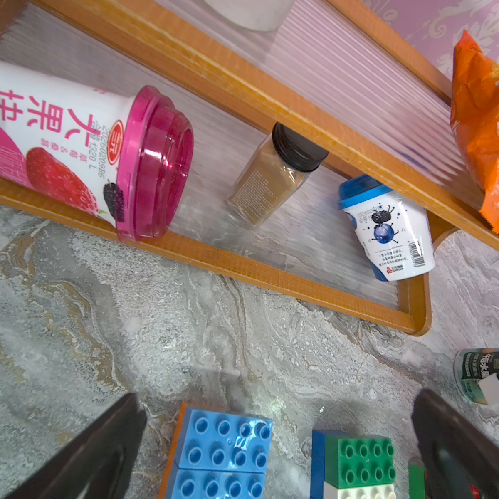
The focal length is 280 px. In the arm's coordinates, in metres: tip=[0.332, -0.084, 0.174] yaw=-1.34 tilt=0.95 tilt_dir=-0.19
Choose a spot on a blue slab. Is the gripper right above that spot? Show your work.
Blue slab: pixel (319, 433)
Where the gripper would land: (179, 379)
Error right in the image ≈ 0.129 m
Error up in the image ≈ -0.047 m
Image right, in the arm's axes = (cos(yaw), sin(yaw)) = (cos(-1.34), sin(-1.34)) = (0.229, -0.973)
Image up, in the arm's axes = (-sin(yaw), cos(yaw)) = (0.973, 0.229)
Move = error right × image right + error up × image up = 0.129 × (0.229, -0.973) + (-0.047) × (0.973, 0.229) = (-0.016, -0.136) m
Goal = tip + move = (0.332, -0.084) + (-0.016, -0.136) = (0.316, -0.220) m
Length of the move = √((-0.016)² + (-0.136)²) = 0.137 m
Lined up (within 0.02 m)? 0.137 ≥ 0.02, so no
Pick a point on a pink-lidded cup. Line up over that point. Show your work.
Pink-lidded cup: pixel (100, 149)
Where the gripper would land: (179, 379)
Error right in the image ≈ -0.077 m
Error up in the image ≈ 0.119 m
Image right, in the arm's axes = (cos(yaw), sin(yaw)) = (cos(-1.34), sin(-1.34)) = (0.229, -0.973)
Image up, in the arm's axes = (-sin(yaw), cos(yaw)) = (0.973, 0.229)
Move = error right × image right + error up × image up = -0.077 × (0.229, -0.973) + 0.119 × (0.973, 0.229) = (0.098, 0.102) m
Goal = tip + move = (0.332, -0.084) + (0.098, 0.102) = (0.430, 0.018) m
Length of the move = √(0.098² + 0.102²) = 0.141 m
Lined up to begin with (within 0.02 m)? 0.141 ≥ 0.02, so no
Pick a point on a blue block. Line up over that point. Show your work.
Blue block: pixel (225, 442)
Where the gripper would land: (179, 379)
Error right in the image ≈ 0.027 m
Error up in the image ≈ -0.036 m
Image right, in the arm's axes = (cos(yaw), sin(yaw)) = (cos(-1.34), sin(-1.34)) = (0.229, -0.973)
Image up, in the arm's axes = (-sin(yaw), cos(yaw)) = (0.973, 0.229)
Move = error right × image right + error up × image up = 0.027 × (0.229, -0.973) + (-0.036) × (0.973, 0.229) = (-0.029, -0.035) m
Goal = tip + move = (0.332, -0.084) + (-0.029, -0.035) = (0.303, -0.119) m
Length of the move = √((-0.029)² + (-0.035)²) = 0.045 m
Lined up to begin with (within 0.02 m)? 0.045 ≥ 0.02, so no
